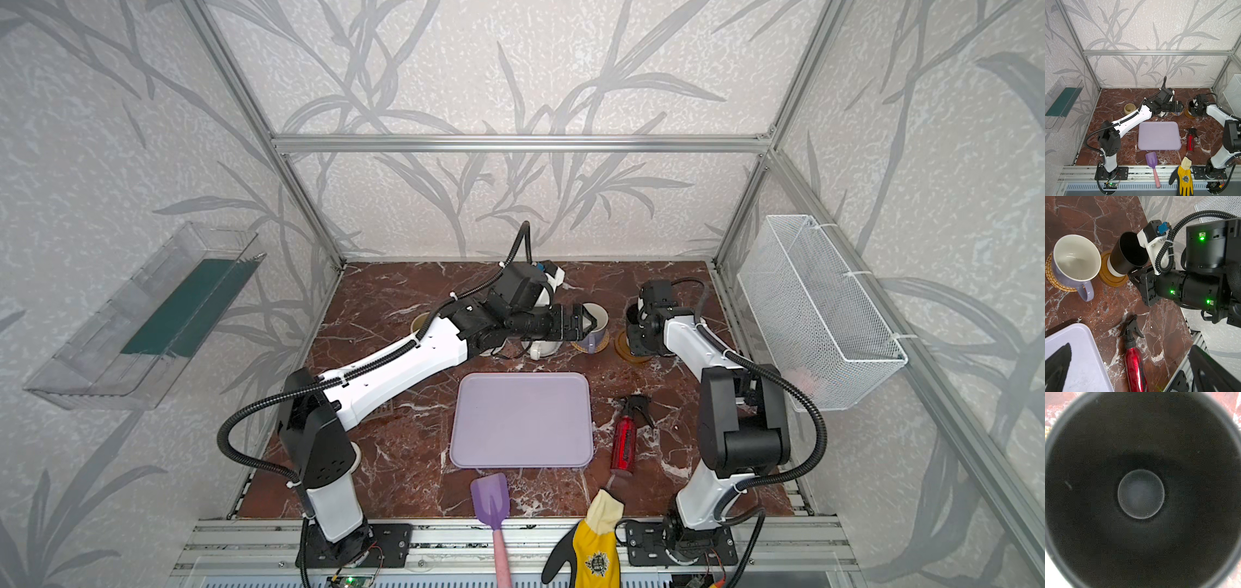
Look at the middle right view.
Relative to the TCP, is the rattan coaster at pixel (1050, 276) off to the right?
No
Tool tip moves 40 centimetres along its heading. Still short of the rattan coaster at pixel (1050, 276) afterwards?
No
